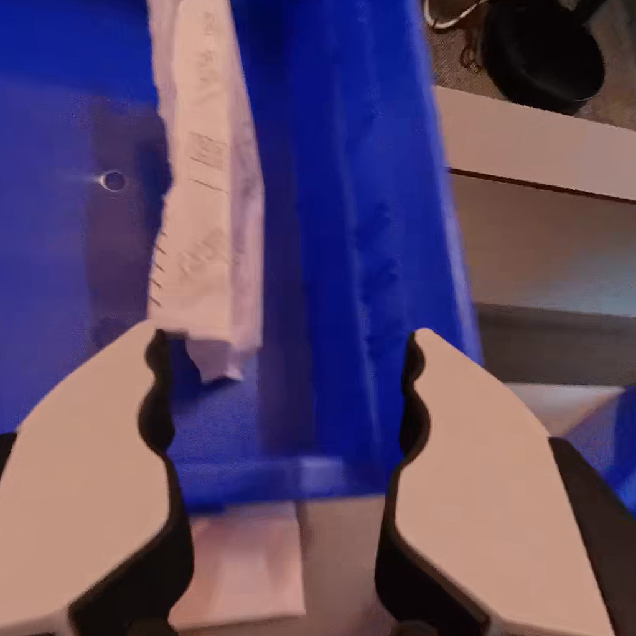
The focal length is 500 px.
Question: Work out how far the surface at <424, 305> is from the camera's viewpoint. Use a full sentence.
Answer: The surface at <424, 305> appears at a camera distance of 172 millimeters.

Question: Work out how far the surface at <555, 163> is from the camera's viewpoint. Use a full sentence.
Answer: The surface at <555, 163> appears at a camera distance of 364 millimeters.

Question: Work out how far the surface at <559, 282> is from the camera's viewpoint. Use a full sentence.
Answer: The surface at <559, 282> appears at a camera distance of 326 millimeters.

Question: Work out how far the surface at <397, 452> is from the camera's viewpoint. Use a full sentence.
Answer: The surface at <397, 452> appears at a camera distance of 177 millimeters.

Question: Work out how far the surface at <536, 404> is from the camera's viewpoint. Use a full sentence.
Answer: The surface at <536, 404> appears at a camera distance of 287 millimeters.

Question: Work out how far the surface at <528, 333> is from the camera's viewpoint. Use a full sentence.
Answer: The surface at <528, 333> appears at a camera distance of 302 millimeters.

